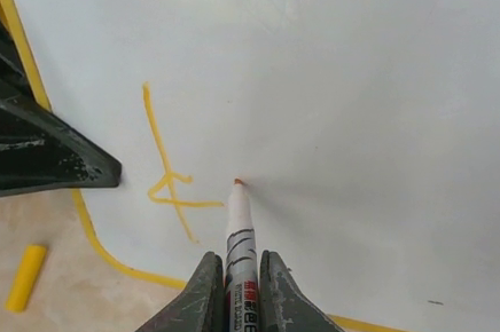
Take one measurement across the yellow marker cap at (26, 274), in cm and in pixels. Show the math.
Real span ≈ 4.2 cm
Endpoints: (12, 311), (38, 245)
Span in the image = √((38 - 12)² + (311 - 245)²) = 71 px
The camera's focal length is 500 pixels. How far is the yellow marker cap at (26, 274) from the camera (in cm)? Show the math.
Distance from the camera = focal length · real span / span in the image = 500 · 4.2 / 71 = 29.6 cm
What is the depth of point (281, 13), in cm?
15.4
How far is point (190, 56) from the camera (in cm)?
17.5
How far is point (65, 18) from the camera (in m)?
0.18
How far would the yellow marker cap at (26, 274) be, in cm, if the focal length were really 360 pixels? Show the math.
Distance from the camera = focal length · real span / span in the image = 360 · 4.2 / 71 = 21.3 cm
